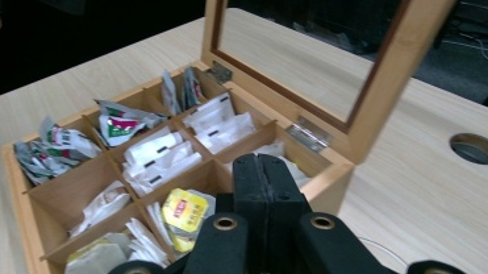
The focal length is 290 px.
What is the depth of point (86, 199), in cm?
26.7
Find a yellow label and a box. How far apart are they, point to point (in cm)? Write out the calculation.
Yellow label: at (186, 206), depth ≈ 22.1 cm
Box: at (326, 133), depth ≈ 23.7 cm
Gap in the image plane ≈ 12.8 cm
Depth gap = 23.7 - 22.1 = 1.6 cm
Total distance = √(gap in the image plane² + depth gap²) = √(12.8² + 1.6²) = 12.9 cm
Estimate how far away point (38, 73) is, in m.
0.84
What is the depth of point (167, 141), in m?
0.27
